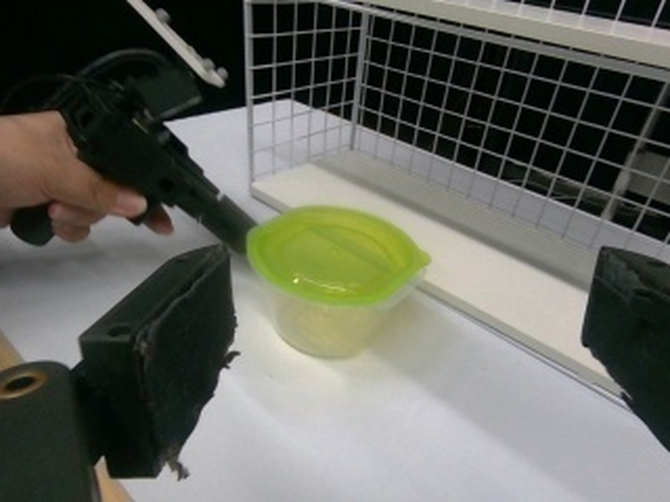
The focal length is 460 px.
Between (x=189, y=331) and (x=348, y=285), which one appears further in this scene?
(x=348, y=285)

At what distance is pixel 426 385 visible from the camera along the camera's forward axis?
0.907ft

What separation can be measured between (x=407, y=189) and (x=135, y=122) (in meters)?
0.278

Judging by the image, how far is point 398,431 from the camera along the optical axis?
24.9 cm

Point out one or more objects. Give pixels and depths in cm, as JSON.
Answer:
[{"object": "tub", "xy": [333, 277], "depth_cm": 27.3}]

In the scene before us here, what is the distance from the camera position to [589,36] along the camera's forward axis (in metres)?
0.216

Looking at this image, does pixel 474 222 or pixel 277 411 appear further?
pixel 474 222

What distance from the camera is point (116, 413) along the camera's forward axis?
0.220ft

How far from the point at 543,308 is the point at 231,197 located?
0.986ft

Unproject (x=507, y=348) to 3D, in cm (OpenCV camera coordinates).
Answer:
(12.0, 6.7, 30.8)

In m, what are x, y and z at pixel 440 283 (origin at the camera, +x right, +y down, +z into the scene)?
(0.081, 0.025, 0.344)

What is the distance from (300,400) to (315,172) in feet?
0.916

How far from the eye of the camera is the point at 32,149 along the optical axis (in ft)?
0.895

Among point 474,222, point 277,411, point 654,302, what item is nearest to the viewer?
point 654,302

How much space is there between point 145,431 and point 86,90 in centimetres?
24.9

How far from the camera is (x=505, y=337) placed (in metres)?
0.312

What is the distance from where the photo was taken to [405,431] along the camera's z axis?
0.249 meters

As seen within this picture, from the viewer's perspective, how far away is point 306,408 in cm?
25.9
